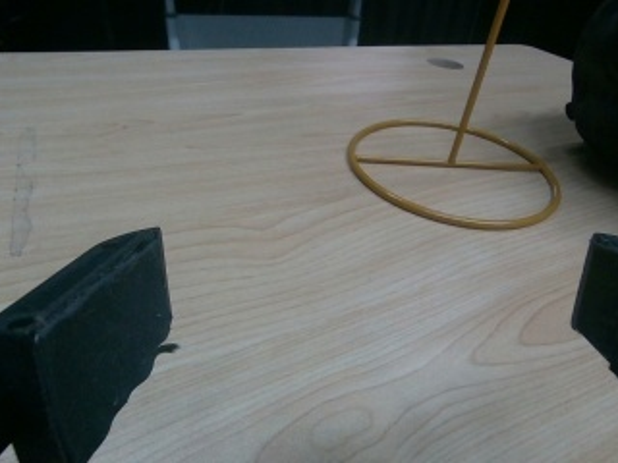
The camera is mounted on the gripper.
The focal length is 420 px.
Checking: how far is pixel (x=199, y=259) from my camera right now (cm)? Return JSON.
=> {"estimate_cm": 21.8}
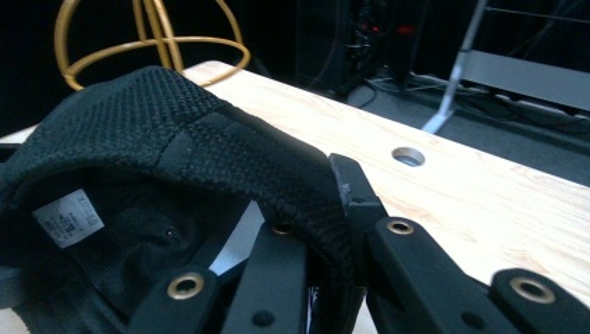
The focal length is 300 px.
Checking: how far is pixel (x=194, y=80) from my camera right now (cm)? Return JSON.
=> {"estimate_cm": 68.3}
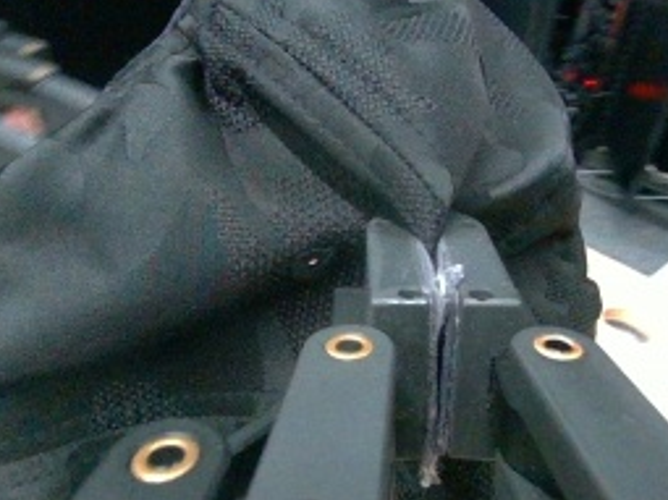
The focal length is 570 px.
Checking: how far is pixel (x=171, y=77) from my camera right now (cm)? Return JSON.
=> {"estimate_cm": 13.4}
